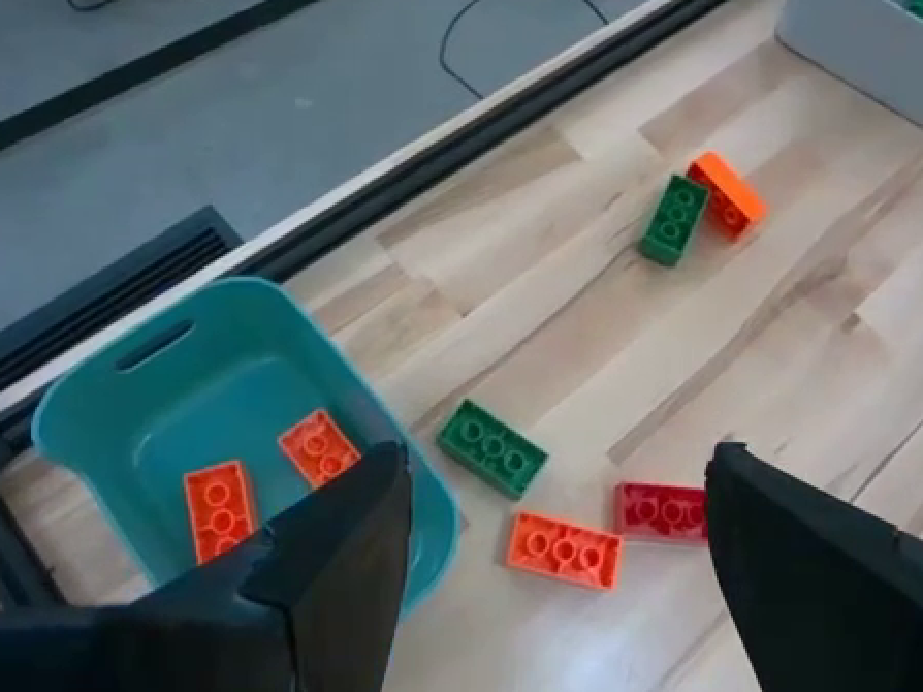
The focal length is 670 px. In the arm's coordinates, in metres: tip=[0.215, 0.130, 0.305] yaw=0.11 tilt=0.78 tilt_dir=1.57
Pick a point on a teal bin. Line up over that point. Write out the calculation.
Teal bin: pixel (184, 399)
Going straight down, the gripper lands at: (460, 607)
Gap right in the picture ≈ -0.174 m
Gap up in the picture ≈ 0.119 m
Picture right, in the arm's axes = (cos(yaw), sin(yaw)) = (cos(0.11), sin(0.11)) = (0.994, 0.110)
Picture up, in the arm's axes = (-sin(yaw), cos(yaw)) = (-0.110, 0.994)
Move = gap right × picture right + gap up × picture up = -0.174 × (0.994, 0.110) + 0.119 × (-0.110, 0.994) = (-0.186, 0.099) m
Goal = tip + move = (0.215, 0.130) + (-0.186, 0.099) = (0.029, 0.229) m
Length of the move = √((-0.186)² + 0.099²) = 0.211 m
Lined up already (within 0.02 m)? 0.211 ≥ 0.02, so no
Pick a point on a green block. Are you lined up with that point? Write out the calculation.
Green block: pixel (500, 455)
Going straight down, the gripper lands at: (460, 607)
Gap right in the picture ≈ 0.023 m
Gap up in the picture ≈ 0.087 m
Picture right, in the arm's axes = (cos(yaw), sin(yaw)) = (cos(0.11), sin(0.11)) = (0.994, 0.110)
Picture up, in the arm's axes = (-sin(yaw), cos(yaw)) = (-0.110, 0.994)
Move = gap right × picture right + gap up × picture up = 0.023 × (0.994, 0.110) + 0.087 × (-0.110, 0.994) = (0.013, 0.089) m
Goal = tip + move = (0.215, 0.130) + (0.013, 0.089) = (0.228, 0.219) m
Length of the move = √(0.013² + 0.089²) = 0.090 m
Lined up (within 0.02 m)? 0.090 ≥ 0.02, so no
